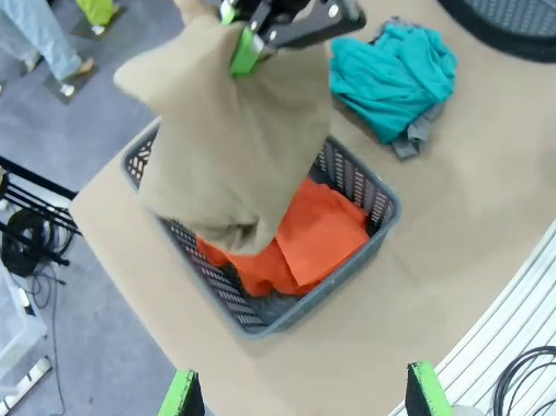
How far does the spot at pixel <472, 108> lie from the point of view of this shot in cm?
56.8
Which is farther from the spot the photo was taken from, the spot at pixel <375, 393> or the spot at pixel <22, 344>?
spot at pixel <22, 344>
Please give distance of the spot at pixel <397, 184> from the spot at pixel <311, 37>. [cm]
36.9
